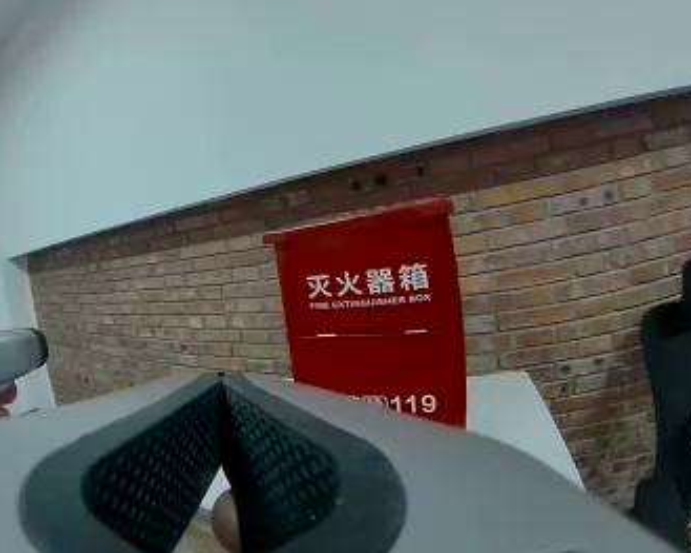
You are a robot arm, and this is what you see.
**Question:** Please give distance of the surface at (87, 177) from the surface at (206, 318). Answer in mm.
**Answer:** 888mm

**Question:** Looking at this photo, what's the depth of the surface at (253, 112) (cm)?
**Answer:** 88.1cm

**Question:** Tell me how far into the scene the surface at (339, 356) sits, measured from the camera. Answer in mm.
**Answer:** 659mm

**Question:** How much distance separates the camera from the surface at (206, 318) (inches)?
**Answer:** 49.0in

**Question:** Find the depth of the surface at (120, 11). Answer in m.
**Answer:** 0.866m

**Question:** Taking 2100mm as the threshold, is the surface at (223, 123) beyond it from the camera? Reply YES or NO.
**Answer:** NO

